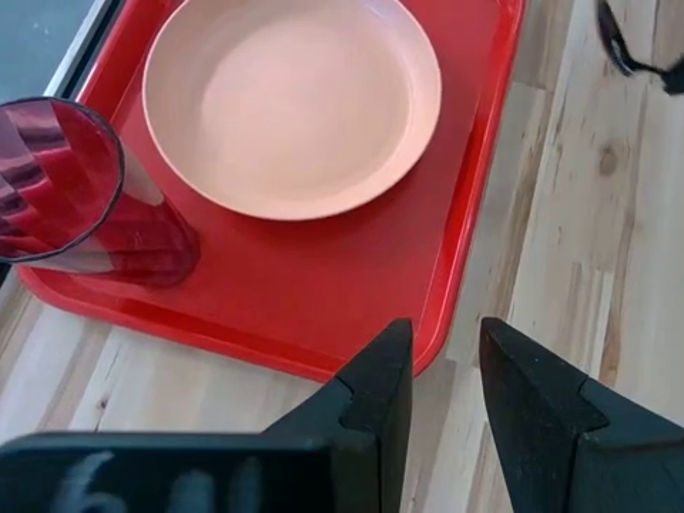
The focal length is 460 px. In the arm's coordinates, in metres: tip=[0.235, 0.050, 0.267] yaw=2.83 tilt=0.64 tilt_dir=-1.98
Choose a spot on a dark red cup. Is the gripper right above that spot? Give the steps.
Dark red cup: at (59, 205)
Where the gripper would land: (400, 381)
Gap right in the picture ≈ -0.219 m
Gap up in the picture ≈ 0.102 m
Picture right, in the arm's axes = (cos(yaw), sin(yaw)) = (cos(2.83), sin(2.83)) = (-0.952, 0.307)
Picture up, in the arm's axes = (-sin(yaw), cos(yaw)) = (-0.307, -0.952)
Move = gap right × picture right + gap up × picture up = -0.219 × (-0.952, 0.307) + 0.102 × (-0.307, -0.952) = (0.177, -0.164) m
Target = tip + move = (0.235, 0.050) + (0.177, -0.164) = (0.412, -0.114) m
Distance to move = √(0.177² + (-0.164)²) = 0.241 m
Lined up (within 0.02 m)? 0.241 ≥ 0.02, so no
